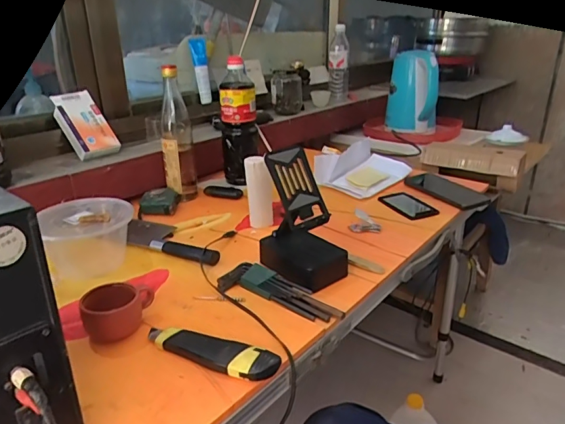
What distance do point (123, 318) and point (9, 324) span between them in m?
0.20

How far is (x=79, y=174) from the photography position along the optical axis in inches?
30.51

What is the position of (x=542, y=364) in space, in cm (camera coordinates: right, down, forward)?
(68.1, 40.0, 116.5)

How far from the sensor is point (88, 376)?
0.45 metres

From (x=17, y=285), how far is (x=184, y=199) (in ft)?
2.00

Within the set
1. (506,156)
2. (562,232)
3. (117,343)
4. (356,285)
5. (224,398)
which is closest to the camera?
(224,398)

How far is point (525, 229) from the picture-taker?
175.6cm

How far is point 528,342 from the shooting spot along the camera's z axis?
124.9cm

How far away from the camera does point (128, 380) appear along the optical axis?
44.7 cm

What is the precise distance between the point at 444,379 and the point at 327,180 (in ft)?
1.97

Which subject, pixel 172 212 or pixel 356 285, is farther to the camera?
pixel 172 212

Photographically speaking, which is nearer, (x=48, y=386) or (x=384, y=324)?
(x=48, y=386)

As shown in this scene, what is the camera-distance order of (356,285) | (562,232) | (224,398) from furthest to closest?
(562,232), (356,285), (224,398)

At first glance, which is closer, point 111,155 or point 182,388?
point 182,388

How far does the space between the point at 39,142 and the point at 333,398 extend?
875 millimetres

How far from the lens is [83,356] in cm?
48.3

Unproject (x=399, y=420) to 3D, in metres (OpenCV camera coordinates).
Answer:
(0.204, 0.363, 0.775)

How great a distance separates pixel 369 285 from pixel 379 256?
7.6cm

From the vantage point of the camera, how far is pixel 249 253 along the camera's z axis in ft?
2.35

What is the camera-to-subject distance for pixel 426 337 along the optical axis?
1.28 metres

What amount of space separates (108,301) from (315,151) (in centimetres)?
77.2

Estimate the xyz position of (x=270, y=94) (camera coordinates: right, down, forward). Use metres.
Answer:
(-0.032, -0.324, 1.221)

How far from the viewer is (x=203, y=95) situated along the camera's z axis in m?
1.10
